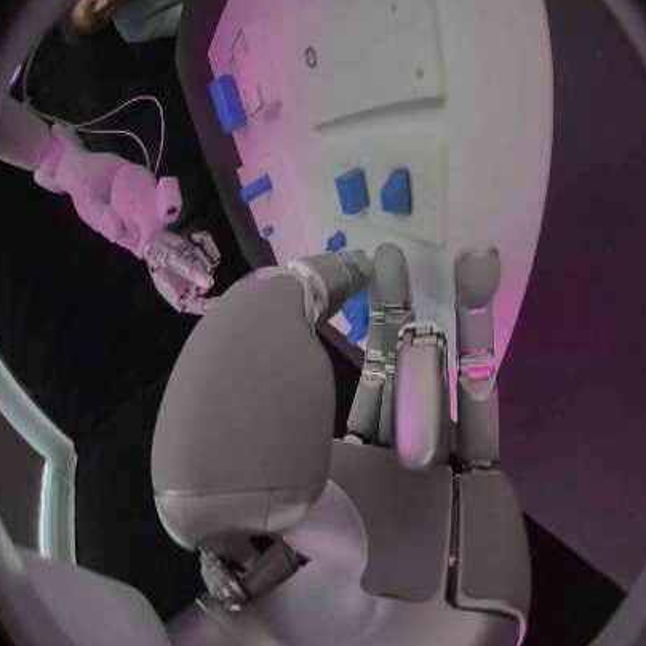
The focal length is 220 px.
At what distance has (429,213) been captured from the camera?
11.3cm

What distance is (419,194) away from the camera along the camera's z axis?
0.112 metres

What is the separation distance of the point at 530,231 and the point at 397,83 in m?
0.092

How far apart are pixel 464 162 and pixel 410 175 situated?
0.106ft

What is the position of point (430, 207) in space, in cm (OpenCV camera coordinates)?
(6.2, -5.4, 11.0)

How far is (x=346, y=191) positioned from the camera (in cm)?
13.5

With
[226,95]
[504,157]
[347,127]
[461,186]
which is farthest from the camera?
[226,95]

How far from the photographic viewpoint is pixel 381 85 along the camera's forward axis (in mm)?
89

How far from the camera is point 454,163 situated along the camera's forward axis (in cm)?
9.1

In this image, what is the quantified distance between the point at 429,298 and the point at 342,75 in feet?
0.461

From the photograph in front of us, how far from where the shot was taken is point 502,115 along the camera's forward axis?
59 millimetres

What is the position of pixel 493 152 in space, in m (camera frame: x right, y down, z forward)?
(0.081, -0.066, 0.072)

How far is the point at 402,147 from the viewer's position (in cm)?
10.4

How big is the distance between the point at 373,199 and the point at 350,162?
28mm

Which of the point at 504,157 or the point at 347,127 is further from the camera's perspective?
the point at 347,127

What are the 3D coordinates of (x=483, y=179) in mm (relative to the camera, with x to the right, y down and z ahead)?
(81, -59, 83)

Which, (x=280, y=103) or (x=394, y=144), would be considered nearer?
(x=394, y=144)

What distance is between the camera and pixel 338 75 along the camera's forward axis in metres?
0.104

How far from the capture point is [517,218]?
78mm

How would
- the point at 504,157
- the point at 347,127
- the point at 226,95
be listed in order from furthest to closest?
1. the point at 226,95
2. the point at 347,127
3. the point at 504,157

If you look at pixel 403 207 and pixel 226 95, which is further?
pixel 226 95

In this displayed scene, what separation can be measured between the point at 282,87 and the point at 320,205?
9.9cm

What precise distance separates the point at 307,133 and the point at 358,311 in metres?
0.146
